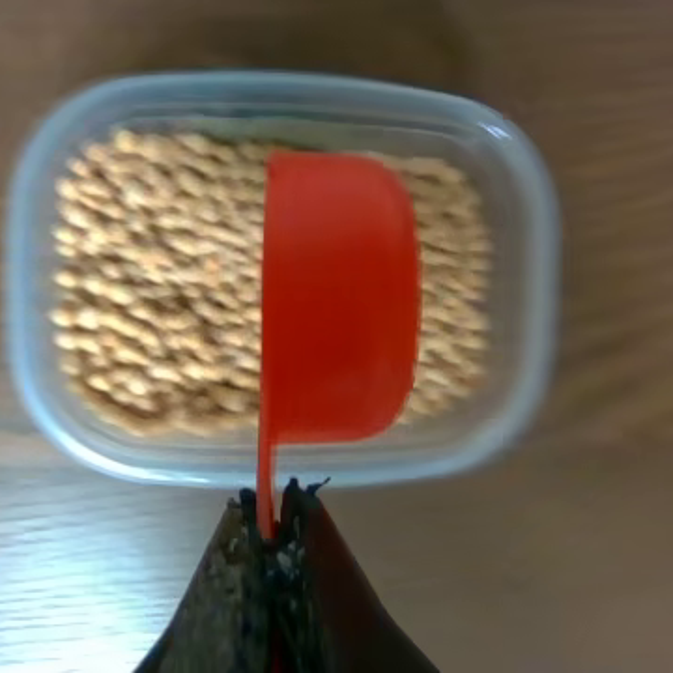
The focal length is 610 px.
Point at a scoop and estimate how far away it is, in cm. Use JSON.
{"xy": [341, 311], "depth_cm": 10.6}
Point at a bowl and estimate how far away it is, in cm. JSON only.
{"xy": [328, 113], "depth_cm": 18.0}
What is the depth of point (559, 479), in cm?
27.3
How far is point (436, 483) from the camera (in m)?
0.266
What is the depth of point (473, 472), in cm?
26.7
